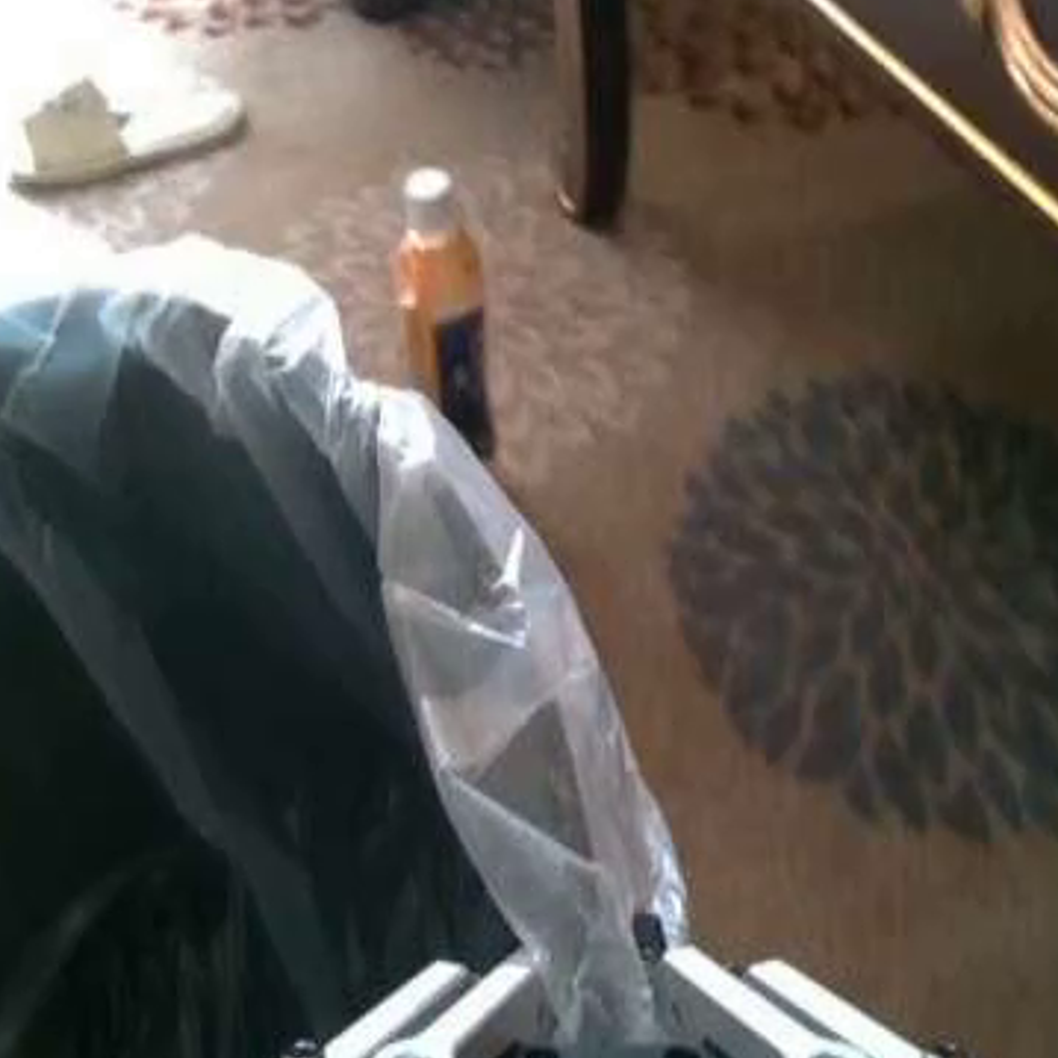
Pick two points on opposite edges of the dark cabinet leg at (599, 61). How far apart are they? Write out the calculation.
Physical size ≈ 6.6 cm
Edge pixels: (559, 64), (630, 60)
Apparent size = √((630 - 559)² + (64 - 60)²) = 71 px
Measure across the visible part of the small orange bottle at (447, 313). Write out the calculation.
Physical size ≈ 5.2 cm
Edge pixels: (404, 317), (480, 311)
Apparent size = √((480 - 404)² + (317 - 311)²) = 76 px
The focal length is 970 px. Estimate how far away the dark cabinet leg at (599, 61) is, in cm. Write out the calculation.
Distance from the camera = focal length × physical size / apparent size = 970 × 6.6 / 71 = 90.2 cm
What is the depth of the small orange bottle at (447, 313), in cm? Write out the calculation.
Distance from the camera = focal length × physical size / apparent size = 970 × 5.2 / 76 = 66.4 cm
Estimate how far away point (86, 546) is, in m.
0.197
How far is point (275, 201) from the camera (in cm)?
106.6
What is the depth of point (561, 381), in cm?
86.3
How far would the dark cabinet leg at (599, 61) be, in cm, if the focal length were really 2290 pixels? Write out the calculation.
Distance from the camera = focal length × physical size / apparent size = 2290 × 6.6 / 71 = 212.9 cm
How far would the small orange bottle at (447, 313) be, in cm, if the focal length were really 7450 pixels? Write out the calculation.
Distance from the camera = focal length × physical size / apparent size = 7450 × 5.2 / 76 = 509.7 cm
